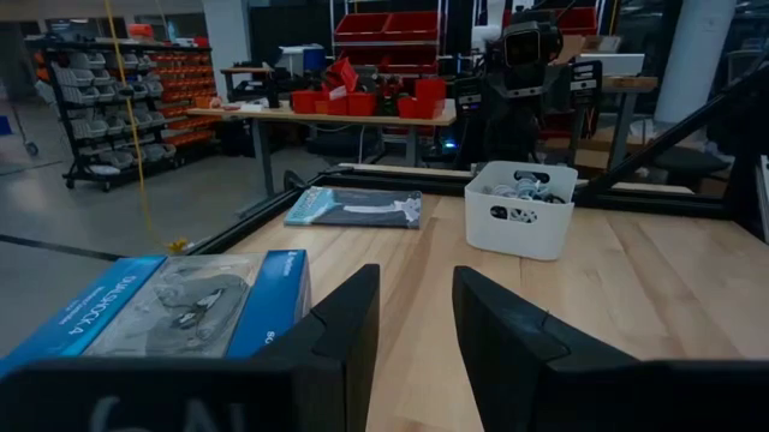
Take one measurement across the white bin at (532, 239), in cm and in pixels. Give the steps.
Real size ≈ 12.8 cm
Edge pixels: (466, 201), (570, 215)
Apparent size = sqrt((570 - 466)^2 + (215 - 201)^2) = 105 px
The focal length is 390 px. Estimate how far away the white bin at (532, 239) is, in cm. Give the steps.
Distance from the camera = focal length * real size / apparent size = 390 * 12.8 / 105 = 47.5 cm
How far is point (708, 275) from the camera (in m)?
0.476
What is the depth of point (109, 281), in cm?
33.7
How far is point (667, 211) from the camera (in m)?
0.665
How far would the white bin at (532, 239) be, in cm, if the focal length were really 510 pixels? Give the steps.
Distance from the camera = focal length * real size / apparent size = 510 * 12.8 / 105 = 62.2 cm
